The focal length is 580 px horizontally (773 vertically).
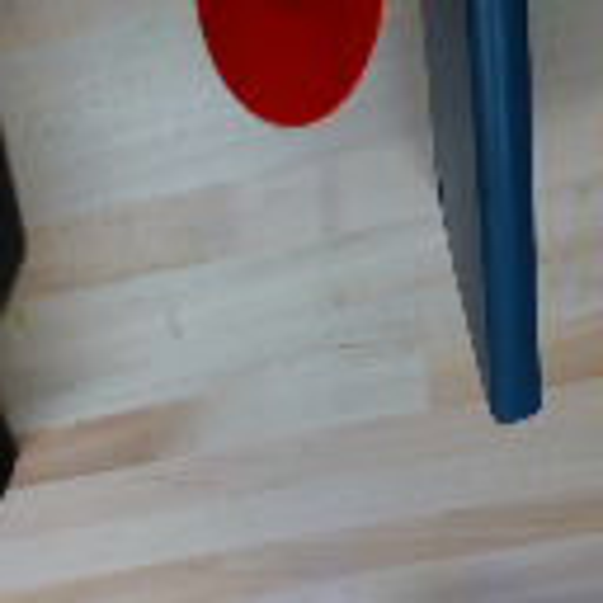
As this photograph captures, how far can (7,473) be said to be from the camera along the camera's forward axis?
0.394m

